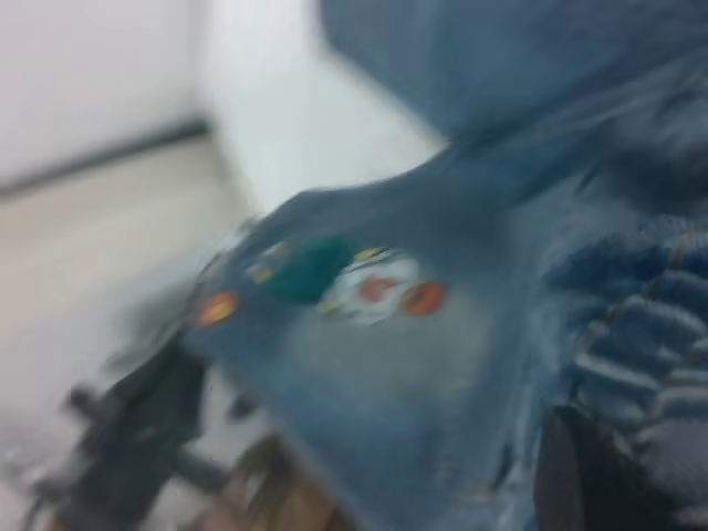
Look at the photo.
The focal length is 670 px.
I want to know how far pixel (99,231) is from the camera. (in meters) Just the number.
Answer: 1.056
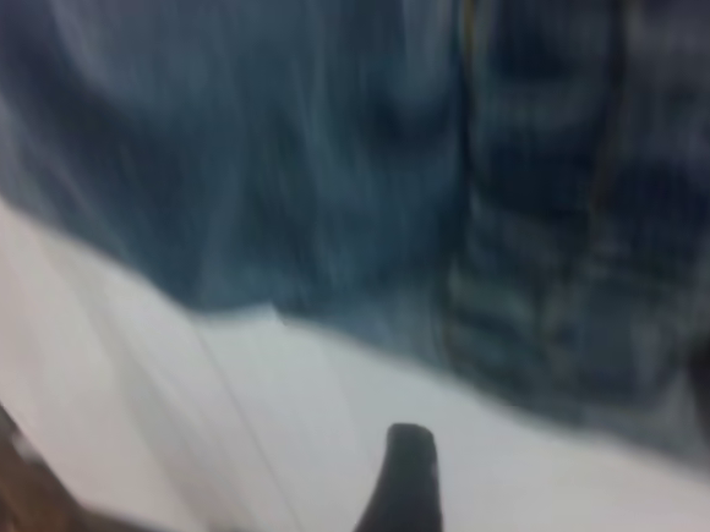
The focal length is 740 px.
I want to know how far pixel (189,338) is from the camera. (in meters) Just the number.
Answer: 0.356
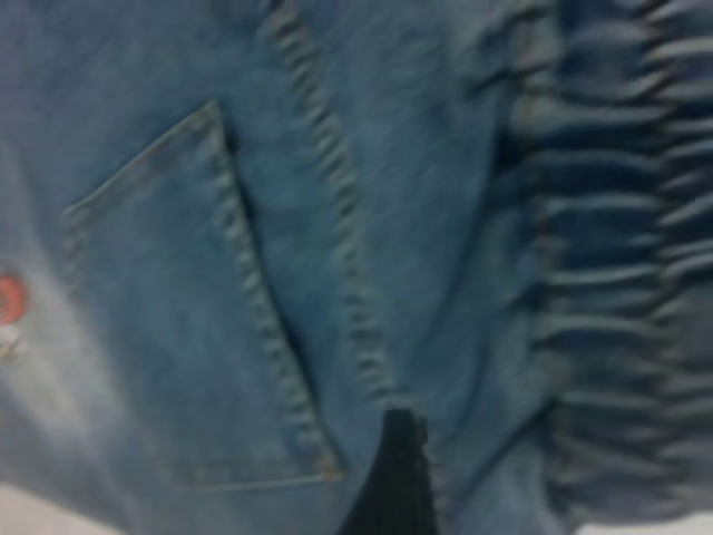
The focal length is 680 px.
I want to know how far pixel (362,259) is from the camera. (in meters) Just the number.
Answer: 0.172
